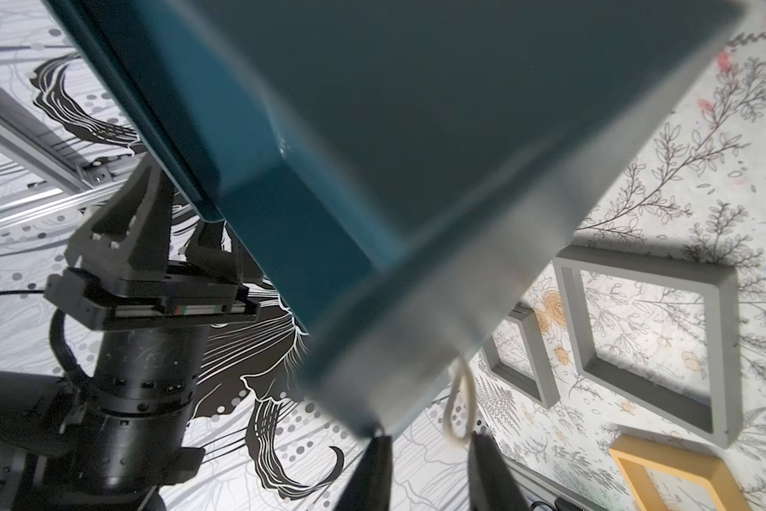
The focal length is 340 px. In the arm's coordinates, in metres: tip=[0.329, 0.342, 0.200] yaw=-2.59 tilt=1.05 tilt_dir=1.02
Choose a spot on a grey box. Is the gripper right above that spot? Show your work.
Grey box: at (714, 421)
Where the gripper would land: (765, 205)
Error right in the image ≈ 0.058 m (as if seen from straight overhead; perspective puts the point's pixel left of the landing spot)
Error up in the image ≈ -0.113 m
Image right, in the arm's axes = (cos(yaw), sin(yaw)) = (cos(-2.59), sin(-2.59)) = (-0.852, -0.524)
Image up, in the arm's axes = (-sin(yaw), cos(yaw)) = (0.524, -0.852)
Move = error right * image right + error up * image up = 0.058 * (-0.852, -0.524) + (-0.113) * (0.524, -0.852) = (-0.109, 0.066) m
Goal = tip + move = (0.329, 0.342) + (-0.109, 0.066) = (0.220, 0.408) m
Distance to move = sqrt((-0.109)^2 + 0.066^2) = 0.127 m
Lined up (within 0.02 m)? 0.127 >= 0.02, so no
